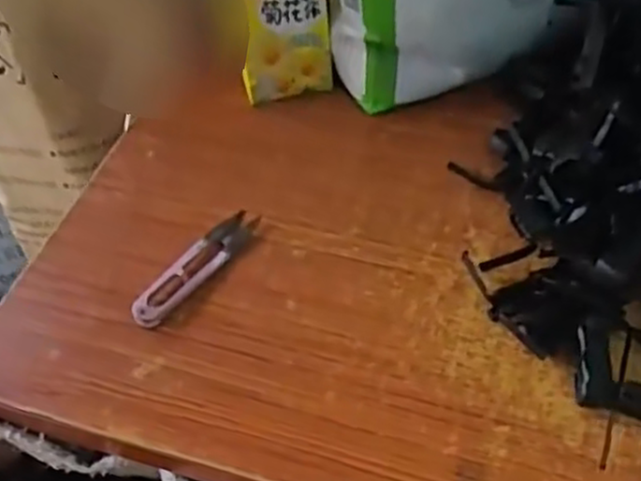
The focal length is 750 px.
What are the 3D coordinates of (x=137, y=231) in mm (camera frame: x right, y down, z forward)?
(-118, -4, 494)

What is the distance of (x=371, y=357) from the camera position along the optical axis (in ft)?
1.402

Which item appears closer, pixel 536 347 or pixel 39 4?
pixel 536 347

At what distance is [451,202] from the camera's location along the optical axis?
49.9 centimetres

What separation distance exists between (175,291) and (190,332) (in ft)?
0.097

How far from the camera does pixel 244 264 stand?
18.82 inches

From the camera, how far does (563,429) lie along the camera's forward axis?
388mm

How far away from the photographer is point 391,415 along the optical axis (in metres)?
0.403

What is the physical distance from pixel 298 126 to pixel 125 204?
0.139m

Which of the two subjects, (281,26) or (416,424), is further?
(281,26)

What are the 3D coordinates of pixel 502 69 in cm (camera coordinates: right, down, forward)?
(13.2, -12.2, 54.6)

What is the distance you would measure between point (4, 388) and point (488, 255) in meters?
0.299

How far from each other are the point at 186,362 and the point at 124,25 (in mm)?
387

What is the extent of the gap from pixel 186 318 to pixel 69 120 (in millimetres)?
338

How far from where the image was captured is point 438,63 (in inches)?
20.84

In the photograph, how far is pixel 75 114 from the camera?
0.717 metres

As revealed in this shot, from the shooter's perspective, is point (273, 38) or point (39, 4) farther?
point (39, 4)

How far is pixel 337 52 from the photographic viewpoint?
21.85 inches

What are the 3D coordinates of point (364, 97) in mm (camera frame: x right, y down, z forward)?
(33, -103, 558)

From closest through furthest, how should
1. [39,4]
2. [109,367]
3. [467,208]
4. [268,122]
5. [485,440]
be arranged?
[485,440] < [109,367] < [467,208] < [268,122] < [39,4]

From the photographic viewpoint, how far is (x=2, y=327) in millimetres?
460

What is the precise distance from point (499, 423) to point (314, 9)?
0.306 m

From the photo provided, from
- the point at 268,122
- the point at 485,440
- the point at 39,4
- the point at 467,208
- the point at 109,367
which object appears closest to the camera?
the point at 485,440
